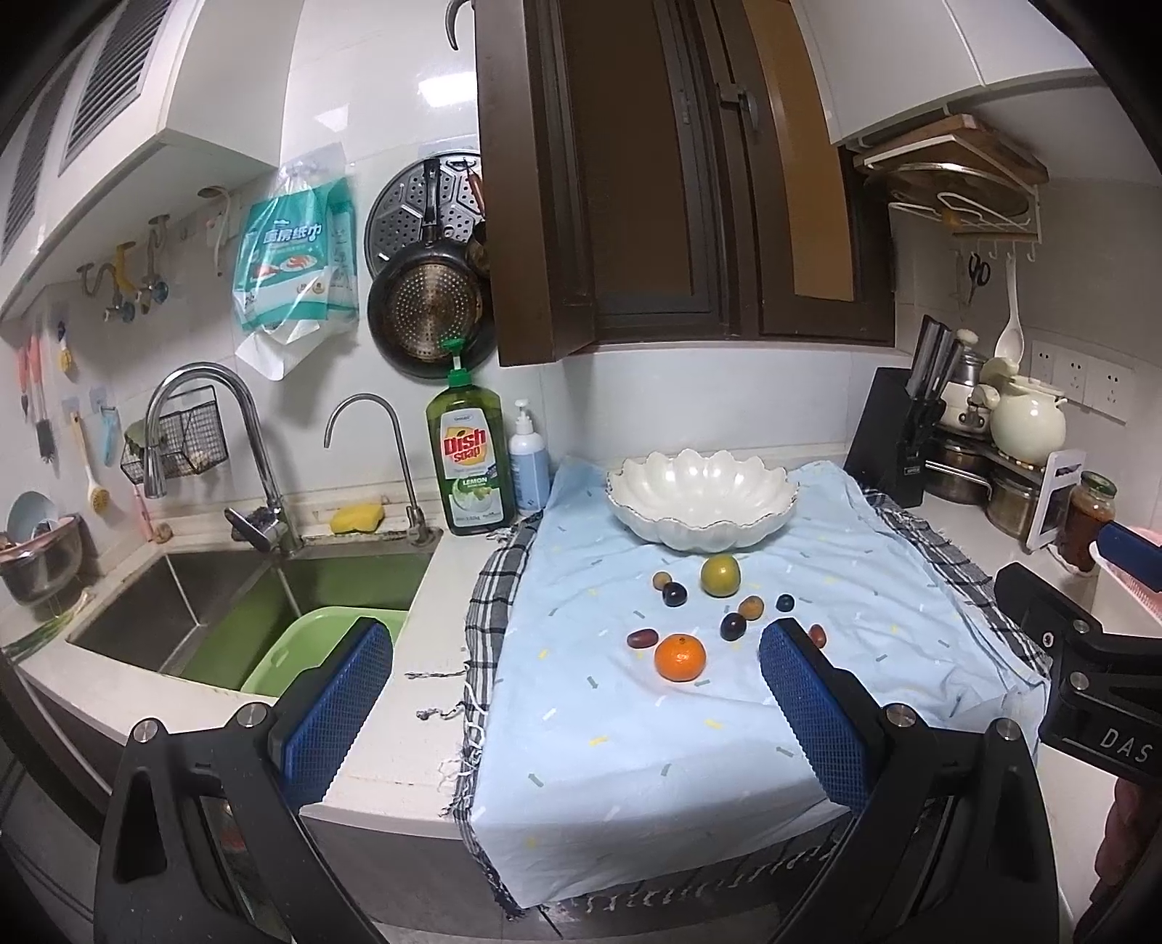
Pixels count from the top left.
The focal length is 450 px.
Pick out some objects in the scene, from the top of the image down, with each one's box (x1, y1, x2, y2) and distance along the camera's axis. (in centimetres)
1. black frying pan: [367, 158, 495, 379], 60.4 cm
2. green dish soap bottle: [426, 339, 516, 536], 62.3 cm
3. black knife block: [844, 367, 944, 508], 62.0 cm
4. white pump bottle: [508, 399, 550, 513], 68.3 cm
5. white scalloped bowl: [606, 449, 797, 553], 70.9 cm
6. yellow sponge: [330, 503, 385, 534], 73.0 cm
7. green round fruit: [700, 554, 741, 598], 47.1 cm
8. dark purple grape: [662, 581, 688, 607], 47.5 cm
9. green plastic basin: [240, 606, 407, 698], 65.5 cm
10. dark purple grape: [720, 612, 747, 642], 41.5 cm
11. dark purple grape: [626, 628, 659, 649], 42.2 cm
12. orange tangerine: [654, 634, 707, 682], 36.9 cm

